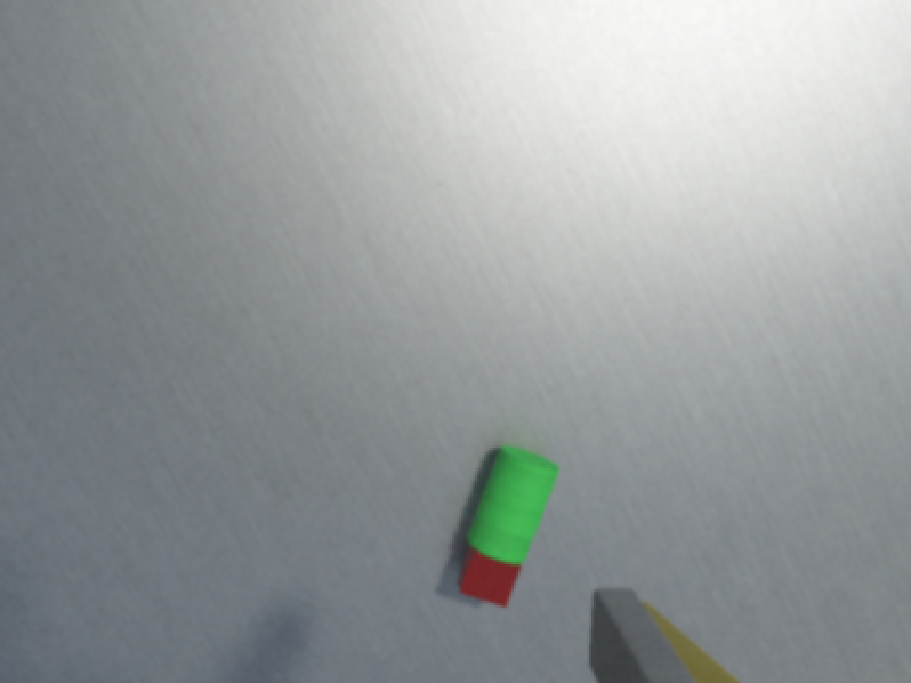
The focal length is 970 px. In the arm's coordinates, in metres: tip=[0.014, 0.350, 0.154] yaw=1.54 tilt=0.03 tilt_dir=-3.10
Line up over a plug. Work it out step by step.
Plug: at (505, 524)
Where the gripper would land: (313, 418)
Gap right in the image ≈ 0.049 m
Gap up in the image ≈ -0.024 m
Image right, in the arm's axes = (cos(yaw), sin(yaw)) = (cos(1.54), sin(1.54)) = (0.031, 1.000)
Image up, in the arm's axes = (-sin(yaw), cos(yaw)) = (-1.000, 0.031)
Move = gap right × image right + gap up × image up = 0.049 × (0.031, 1.000) + (-0.024) × (-1.000, 0.031) = (0.026, 0.048) m
Goal = tip + move = (0.014, 0.350) + (0.026, 0.048) = (0.040, 0.398) m
Distance to move = √(0.026² + 0.048²) = 0.055 m
Lined up to begin with (within 0.02 m)? 0.055 ≥ 0.02, so no
